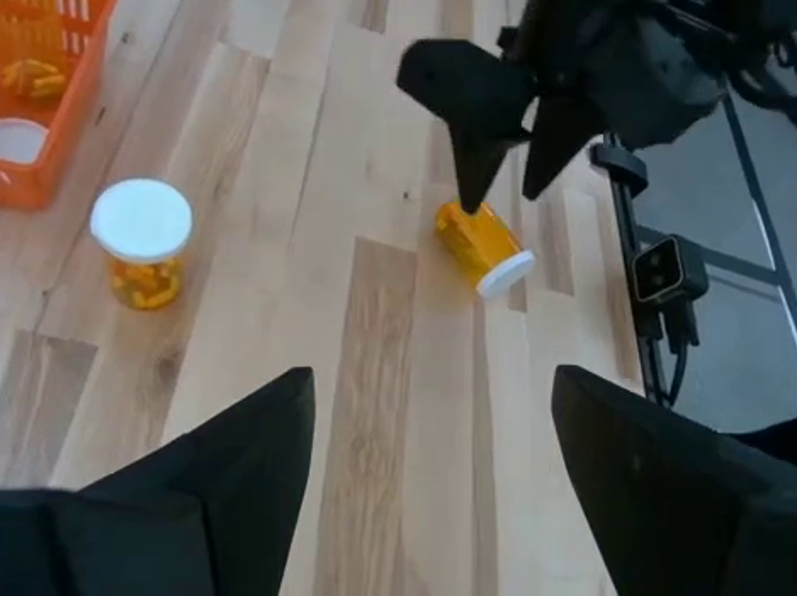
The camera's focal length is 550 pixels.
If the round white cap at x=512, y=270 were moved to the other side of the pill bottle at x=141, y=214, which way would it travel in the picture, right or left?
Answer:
left
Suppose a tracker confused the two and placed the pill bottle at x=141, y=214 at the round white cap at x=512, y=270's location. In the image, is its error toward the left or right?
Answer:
right
